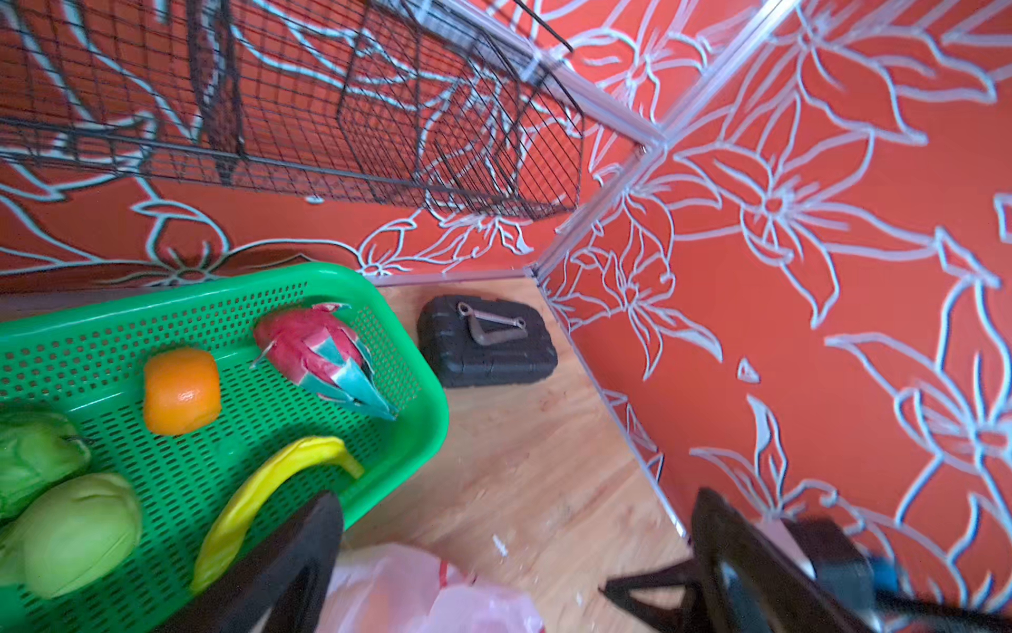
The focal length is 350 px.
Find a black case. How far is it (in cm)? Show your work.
Location: (465, 363)
Edge pixels: (485, 299), (489, 385)
Size in pixels = sqrt((489 - 485)^2 + (385 - 299)^2) = 86 px
Actual size ≈ 13.9 cm
Distance from the camera = focal length * actual size / size in pixels = 350 * 13.9 / 86 = 56.6 cm
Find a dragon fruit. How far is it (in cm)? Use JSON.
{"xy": [318, 352], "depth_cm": 39.3}
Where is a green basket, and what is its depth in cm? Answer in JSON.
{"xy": [184, 462], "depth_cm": 34.4}
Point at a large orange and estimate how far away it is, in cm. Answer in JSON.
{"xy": [181, 372], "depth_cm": 32.5}
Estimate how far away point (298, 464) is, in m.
0.369
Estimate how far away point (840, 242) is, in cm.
55.8
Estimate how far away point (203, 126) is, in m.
0.329
